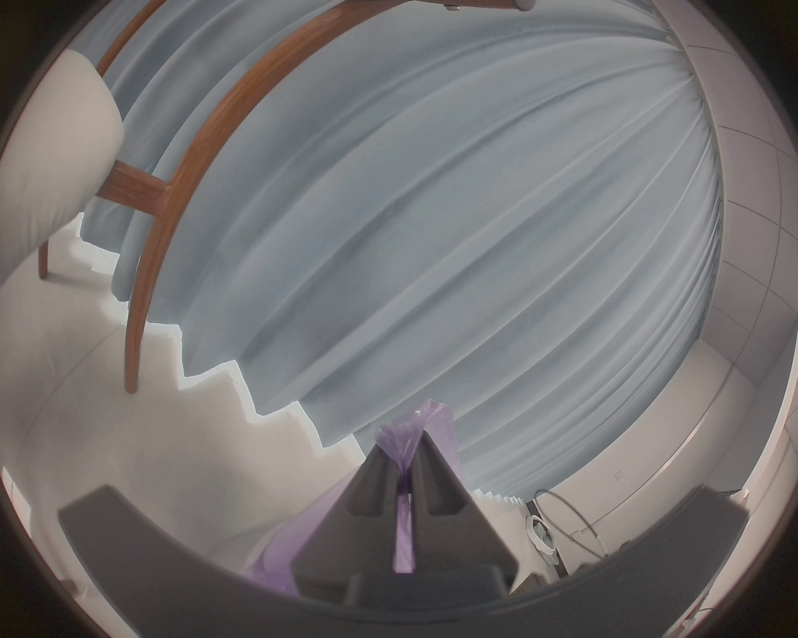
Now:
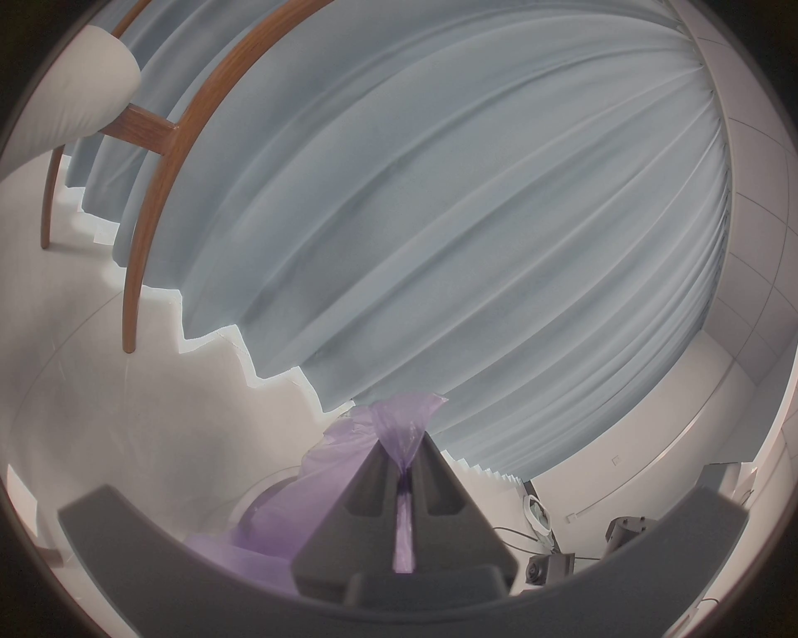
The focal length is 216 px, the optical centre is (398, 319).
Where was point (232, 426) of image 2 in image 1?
[233, 462]
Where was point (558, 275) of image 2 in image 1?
[553, 306]
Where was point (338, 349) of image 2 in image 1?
[337, 386]
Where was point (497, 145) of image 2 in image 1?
[492, 186]
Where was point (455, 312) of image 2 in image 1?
[452, 350]
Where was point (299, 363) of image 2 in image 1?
[298, 398]
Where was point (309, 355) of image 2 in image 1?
[307, 391]
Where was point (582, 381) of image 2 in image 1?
[580, 403]
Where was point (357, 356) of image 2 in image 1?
[356, 393]
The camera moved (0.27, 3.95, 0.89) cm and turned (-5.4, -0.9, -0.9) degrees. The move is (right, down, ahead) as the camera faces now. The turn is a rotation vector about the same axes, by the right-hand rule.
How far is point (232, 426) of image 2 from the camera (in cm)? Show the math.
In image 1: (233, 462)
Lens distortion: too large to triangulate
Depth by eye ≈ 37.1 cm
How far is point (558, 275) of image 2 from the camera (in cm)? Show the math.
In image 1: (553, 306)
Lens distortion: too large to triangulate
Depth by eye ≈ 46.0 cm
